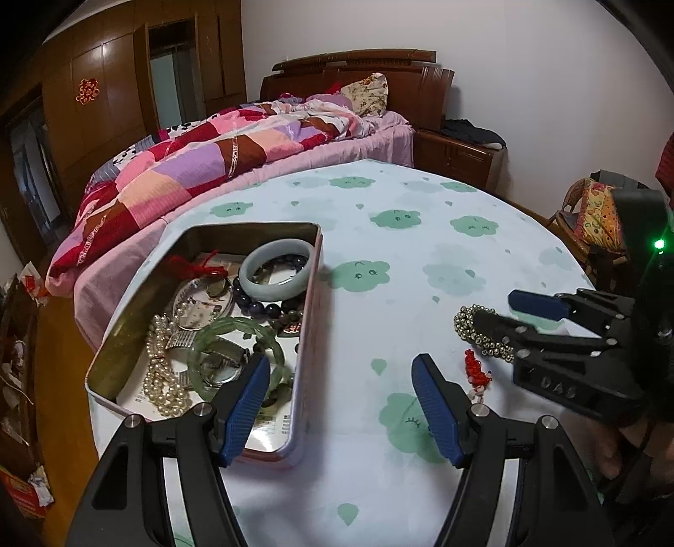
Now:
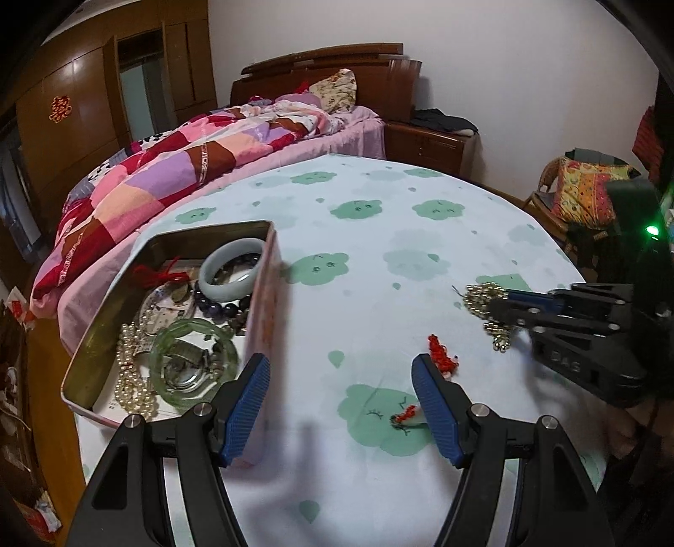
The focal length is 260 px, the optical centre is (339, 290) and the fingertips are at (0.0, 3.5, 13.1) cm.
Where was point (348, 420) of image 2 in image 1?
[388, 427]
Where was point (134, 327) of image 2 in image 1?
[166, 319]
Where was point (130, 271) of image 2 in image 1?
[166, 261]
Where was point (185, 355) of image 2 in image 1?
[225, 353]
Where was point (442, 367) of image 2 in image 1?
[476, 381]
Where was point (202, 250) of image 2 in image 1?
[241, 246]
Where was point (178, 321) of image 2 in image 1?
[221, 319]
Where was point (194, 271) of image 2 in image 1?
[232, 266]
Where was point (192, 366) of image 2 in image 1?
[232, 365]
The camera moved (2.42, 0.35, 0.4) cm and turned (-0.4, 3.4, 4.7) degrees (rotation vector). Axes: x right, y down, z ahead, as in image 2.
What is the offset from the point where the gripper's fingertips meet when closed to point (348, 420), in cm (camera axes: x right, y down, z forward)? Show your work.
Match in image 1: (388, 427)
Lens distortion: too large to triangulate
Depth: about 14.6 cm
Right of the camera: about 0.5 cm
Down from the camera: about 8.0 cm
From the fingertips = (right, down, depth) - fingertips = (0.5, 8.0, 14.6) - (0.0, 3.5, 13.1) = (0.5, 4.5, 1.5) cm
Between the fingers? no
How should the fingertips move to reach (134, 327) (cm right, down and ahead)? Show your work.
Match in image 1: (166, 319)
Lens distortion: too large to triangulate
Depth: about 17.8 cm
Right of the camera: about -18.5 cm
Down from the camera: about 3.3 cm
From the fingertips = (right, down, depth) - fingertips = (-18.5, 3.3, 17.8) - (0.0, 3.5, 13.1) = (-18.5, -0.2, 4.7) cm
Between the fingers? no
